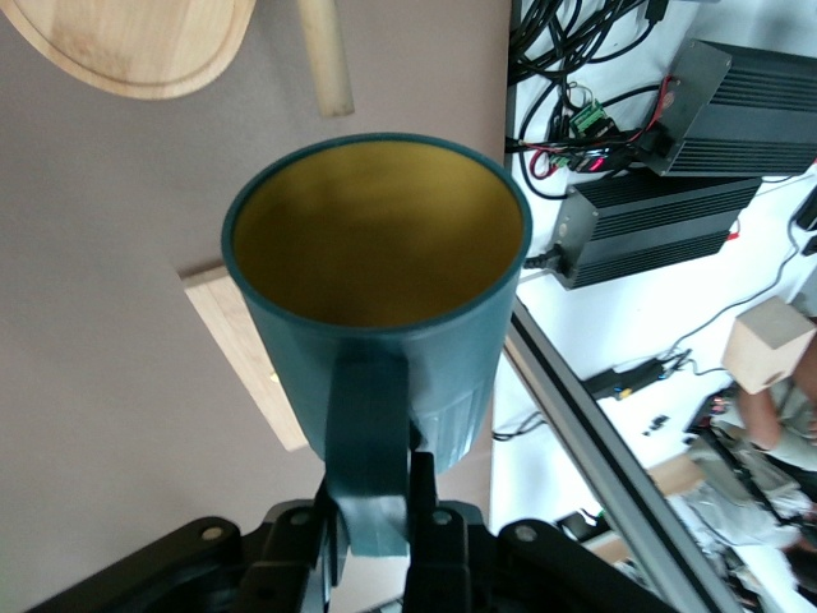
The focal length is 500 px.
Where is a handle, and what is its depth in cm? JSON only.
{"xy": [333, 96], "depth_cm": 21.4}
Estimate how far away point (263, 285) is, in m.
0.14
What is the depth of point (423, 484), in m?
0.14
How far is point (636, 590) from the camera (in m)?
0.09
